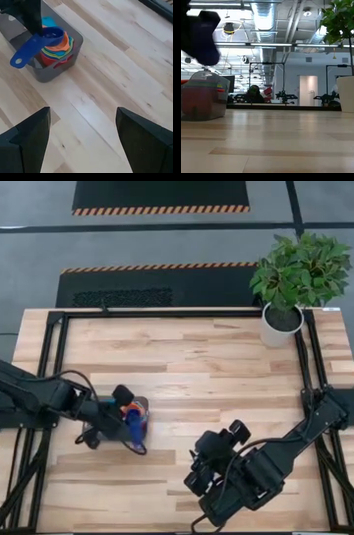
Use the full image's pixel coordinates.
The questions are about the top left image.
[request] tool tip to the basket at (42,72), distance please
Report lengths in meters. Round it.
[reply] 0.26 meters
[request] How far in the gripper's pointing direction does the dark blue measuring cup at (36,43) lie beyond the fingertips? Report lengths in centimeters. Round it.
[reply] 19 centimeters
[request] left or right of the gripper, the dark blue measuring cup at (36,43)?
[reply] left
